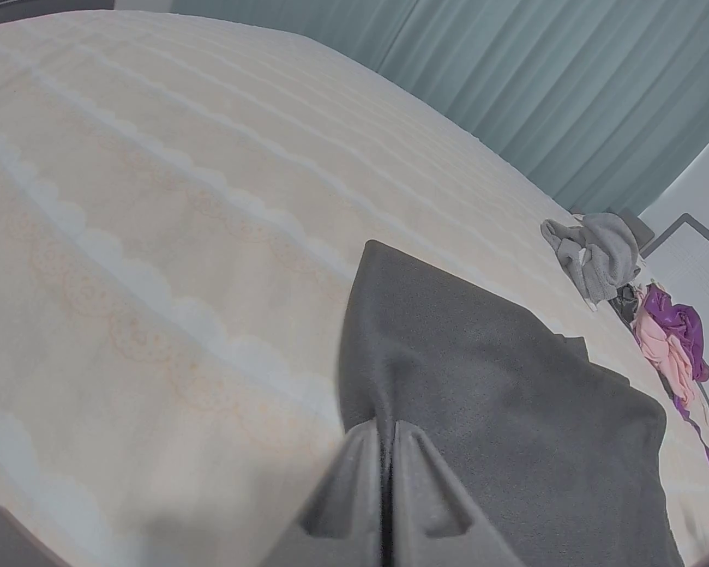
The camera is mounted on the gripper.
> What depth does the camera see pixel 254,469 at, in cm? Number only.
7.8
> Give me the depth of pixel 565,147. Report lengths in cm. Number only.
115.2
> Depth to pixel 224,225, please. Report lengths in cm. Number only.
13.9
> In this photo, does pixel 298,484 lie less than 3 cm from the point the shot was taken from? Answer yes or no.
No
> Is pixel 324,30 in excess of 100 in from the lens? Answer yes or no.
No
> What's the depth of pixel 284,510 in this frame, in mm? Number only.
73
